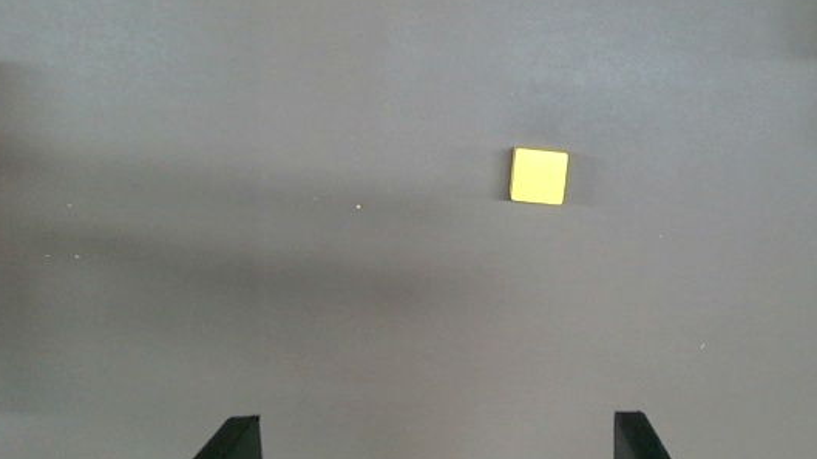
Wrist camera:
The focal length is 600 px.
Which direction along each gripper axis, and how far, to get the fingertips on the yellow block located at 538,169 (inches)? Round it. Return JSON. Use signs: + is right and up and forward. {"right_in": 3, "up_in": 2, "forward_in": 16}
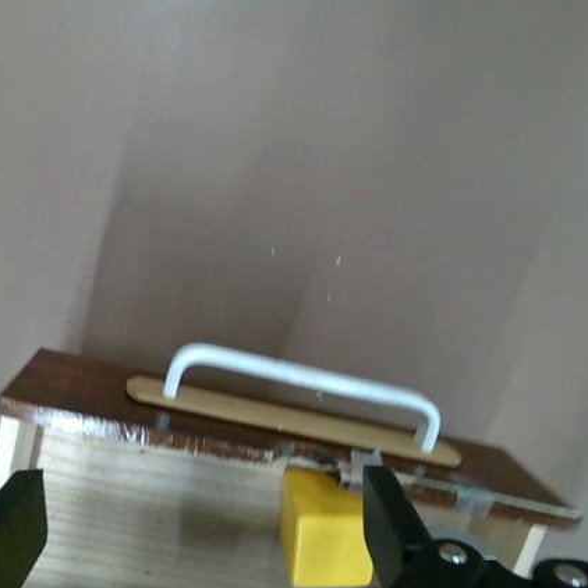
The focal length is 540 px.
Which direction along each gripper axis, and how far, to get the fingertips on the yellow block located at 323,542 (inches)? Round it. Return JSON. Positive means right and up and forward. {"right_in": 2, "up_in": -4, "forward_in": 5}
